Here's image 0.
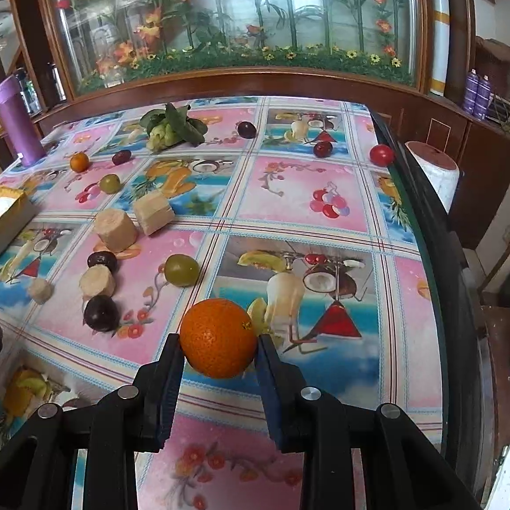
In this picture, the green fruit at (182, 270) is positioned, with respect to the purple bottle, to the right.
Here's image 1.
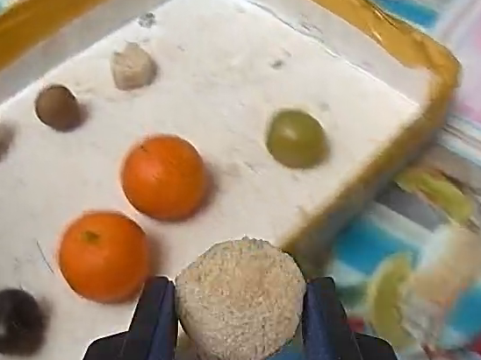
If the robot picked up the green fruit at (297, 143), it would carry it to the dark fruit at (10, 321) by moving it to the left in the frame.
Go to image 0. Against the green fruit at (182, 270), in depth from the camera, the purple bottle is farther.
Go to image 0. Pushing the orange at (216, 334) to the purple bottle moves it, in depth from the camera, farther
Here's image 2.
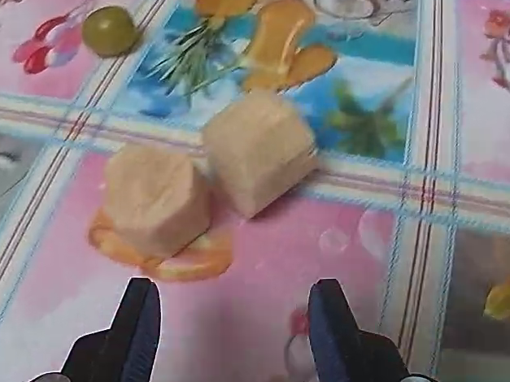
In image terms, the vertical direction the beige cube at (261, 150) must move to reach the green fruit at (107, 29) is up.
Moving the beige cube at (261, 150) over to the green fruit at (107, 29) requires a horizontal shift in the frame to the left.
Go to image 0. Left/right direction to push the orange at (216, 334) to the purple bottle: left.
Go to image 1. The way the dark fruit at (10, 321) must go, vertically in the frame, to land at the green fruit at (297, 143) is up.
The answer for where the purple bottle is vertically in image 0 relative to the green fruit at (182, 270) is up.
